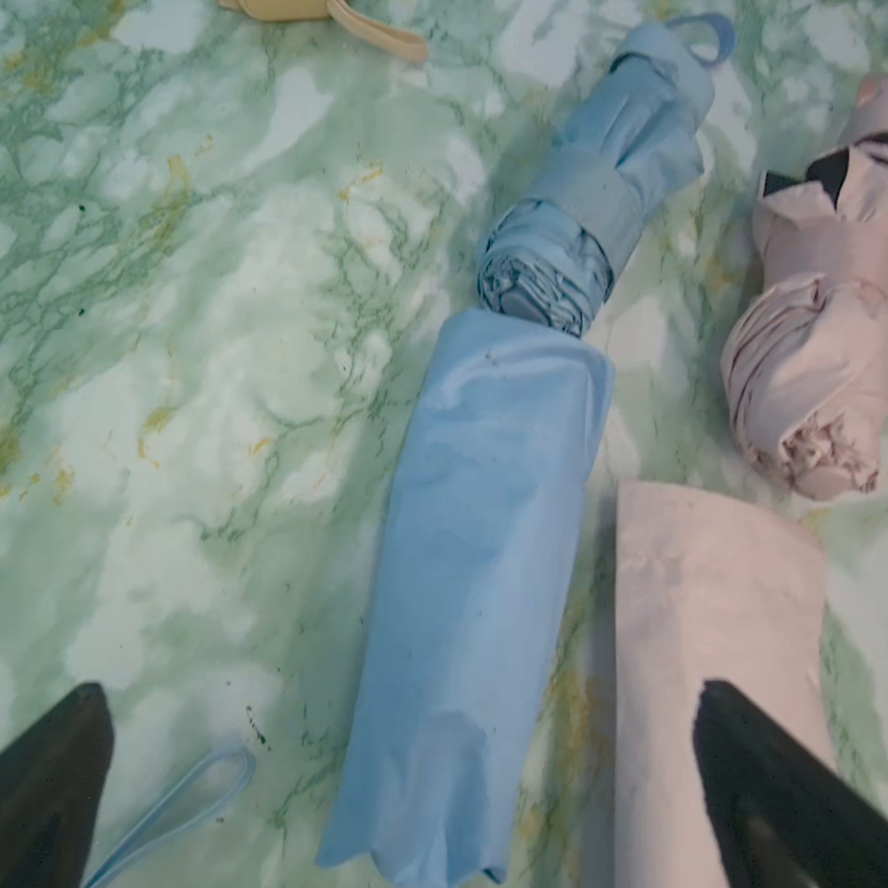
[request] The smooth pale blue fabric sleeve at column 478, row 578 left of the gripper?
1) No 2) Yes
[reply] 1
[request] Euclidean distance, fingertips → the smooth pink fabric sleeve at column 711, row 596?
1) 26 inches 2) 12 inches 3) 6 inches
[reply] 3
[request] how much further forward from the gripper tips to the smooth pale blue fabric sleeve at column 478, row 578
1) 3 inches 2) 1 inch
[reply] 1
